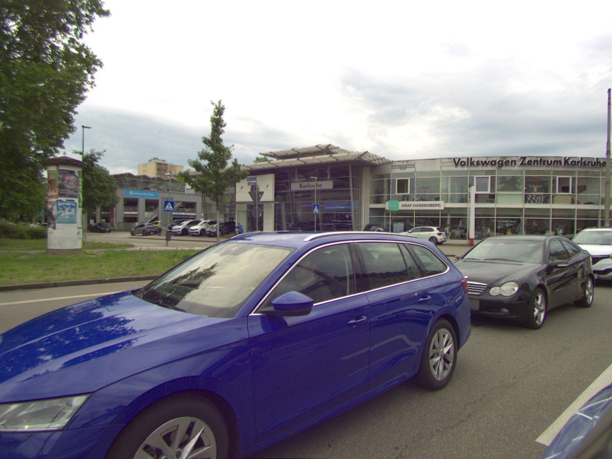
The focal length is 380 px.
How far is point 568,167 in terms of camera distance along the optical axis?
32830mm

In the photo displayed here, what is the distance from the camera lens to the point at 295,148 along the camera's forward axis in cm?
4598

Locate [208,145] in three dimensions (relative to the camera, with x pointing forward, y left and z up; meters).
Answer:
(16.73, 4.37, 3.64)

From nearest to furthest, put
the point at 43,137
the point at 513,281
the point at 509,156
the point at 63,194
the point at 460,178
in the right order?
1. the point at 513,281
2. the point at 63,194
3. the point at 43,137
4. the point at 509,156
5. the point at 460,178

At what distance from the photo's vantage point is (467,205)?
33431 mm

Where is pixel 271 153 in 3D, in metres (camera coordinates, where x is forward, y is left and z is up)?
(48.60, 4.47, 9.45)

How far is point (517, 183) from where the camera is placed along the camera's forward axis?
35.0m

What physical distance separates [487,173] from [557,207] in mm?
6605

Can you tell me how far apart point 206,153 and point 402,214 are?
29.3 meters

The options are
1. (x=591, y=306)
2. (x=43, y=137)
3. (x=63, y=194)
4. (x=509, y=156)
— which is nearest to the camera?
(x=591, y=306)

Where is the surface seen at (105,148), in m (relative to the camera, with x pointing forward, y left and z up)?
(23.55, 12.85, 4.95)

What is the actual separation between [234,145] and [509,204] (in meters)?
25.9

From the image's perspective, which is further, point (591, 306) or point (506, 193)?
point (506, 193)

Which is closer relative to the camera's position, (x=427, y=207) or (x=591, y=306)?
(x=591, y=306)

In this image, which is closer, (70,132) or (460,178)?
(70,132)

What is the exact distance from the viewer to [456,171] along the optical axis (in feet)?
114

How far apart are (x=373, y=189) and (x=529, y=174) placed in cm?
1450

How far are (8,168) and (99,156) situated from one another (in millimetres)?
5428

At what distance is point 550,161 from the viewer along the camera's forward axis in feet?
107

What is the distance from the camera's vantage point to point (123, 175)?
68.4m

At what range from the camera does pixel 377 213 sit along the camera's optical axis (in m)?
38.3

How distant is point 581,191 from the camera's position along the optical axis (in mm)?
35698

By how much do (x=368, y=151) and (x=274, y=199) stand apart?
1179cm
